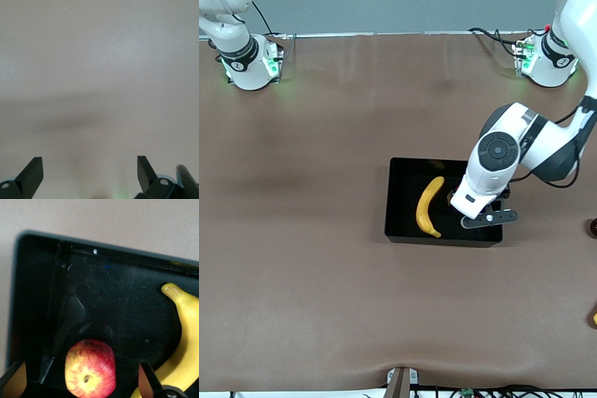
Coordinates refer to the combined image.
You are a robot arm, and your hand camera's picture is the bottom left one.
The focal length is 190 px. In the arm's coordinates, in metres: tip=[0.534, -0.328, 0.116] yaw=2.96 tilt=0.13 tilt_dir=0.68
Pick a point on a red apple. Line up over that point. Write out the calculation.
Red apple: at (89, 369)
Going straight down, the gripper lands at: (94, 327)
Error right in the image: about -0.001 m
Error up in the image: about -0.032 m
Image right, in the arm's axes = (cos(yaw), sin(yaw)) = (cos(2.96), sin(2.96)) = (-0.984, 0.181)
Image up, in the arm's axes = (-sin(yaw), cos(yaw)) = (-0.181, -0.984)
Move = error right * image right + error up * image up = -0.001 * (-0.984, 0.181) + (-0.032) * (-0.181, -0.984) = (0.007, 0.031) m
Goal = tip + move = (0.534, -0.328) + (0.007, 0.031) = (0.541, -0.297) m
Length of the move = sqrt(0.007^2 + 0.031^2) = 0.032 m
Lined up before the move (within 0.02 m)? 0.032 >= 0.02, so no
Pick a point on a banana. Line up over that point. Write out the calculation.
Banana: at (192, 343)
Going straight down, the gripper lands at: (94, 327)
Error right in the image: about 0.123 m
Error up in the image: about -0.007 m
Image right, in the arm's axes = (cos(yaw), sin(yaw)) = (cos(2.96), sin(2.96)) = (-0.984, 0.181)
Image up, in the arm's axes = (-sin(yaw), cos(yaw)) = (-0.181, -0.984)
Move = error right * image right + error up * image up = 0.123 * (-0.984, 0.181) + (-0.007) * (-0.181, -0.984) = (-0.120, 0.029) m
Goal = tip + move = (0.534, -0.328) + (-0.120, 0.029) = (0.414, -0.299) m
Length of the move = sqrt((-0.120)^2 + 0.029^2) = 0.123 m
Lined up before the move (within 0.02 m)? 0.123 >= 0.02, so no
